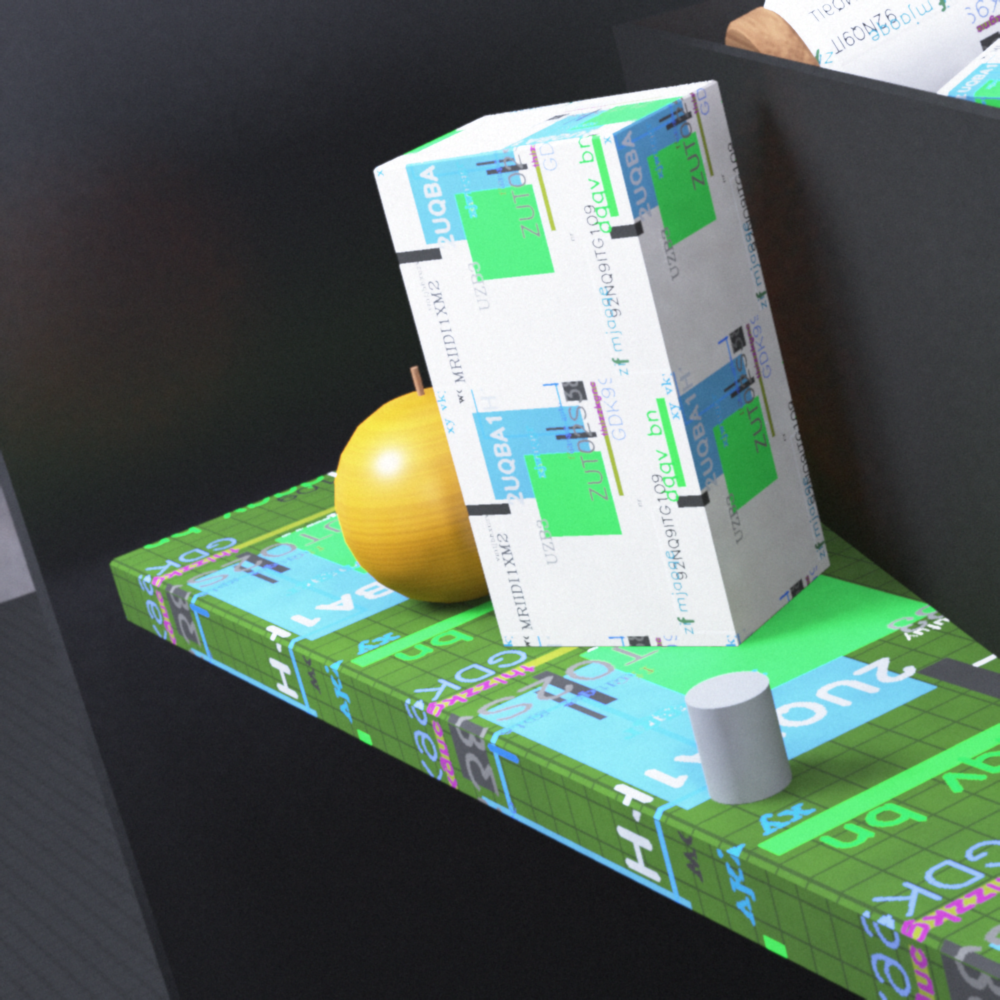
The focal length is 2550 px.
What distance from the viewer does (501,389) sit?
0.815 m

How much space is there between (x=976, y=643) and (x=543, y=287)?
0.171 m

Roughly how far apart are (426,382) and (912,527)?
48.2cm

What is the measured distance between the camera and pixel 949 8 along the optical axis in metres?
0.885

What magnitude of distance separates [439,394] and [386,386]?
39.7cm

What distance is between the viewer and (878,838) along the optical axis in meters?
0.650

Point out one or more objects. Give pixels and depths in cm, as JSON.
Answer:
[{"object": "box", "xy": [608, 371], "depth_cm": 78.8}]

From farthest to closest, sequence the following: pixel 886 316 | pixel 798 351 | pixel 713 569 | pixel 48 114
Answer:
pixel 48 114 → pixel 798 351 → pixel 713 569 → pixel 886 316

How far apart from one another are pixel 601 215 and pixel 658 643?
143 mm

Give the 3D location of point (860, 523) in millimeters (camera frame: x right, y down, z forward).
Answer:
(119, 8, 844)

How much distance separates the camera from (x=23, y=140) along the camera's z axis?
44.27 inches

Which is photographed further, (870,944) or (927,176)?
(927,176)

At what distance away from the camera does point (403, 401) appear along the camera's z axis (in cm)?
90.1

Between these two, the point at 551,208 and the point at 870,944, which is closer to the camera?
the point at 870,944

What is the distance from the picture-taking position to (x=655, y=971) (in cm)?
134.6

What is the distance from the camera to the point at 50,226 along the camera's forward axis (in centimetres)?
113.6

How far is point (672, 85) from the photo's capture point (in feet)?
2.998

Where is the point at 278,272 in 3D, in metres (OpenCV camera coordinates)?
(-0.104, -0.106, 1.190)
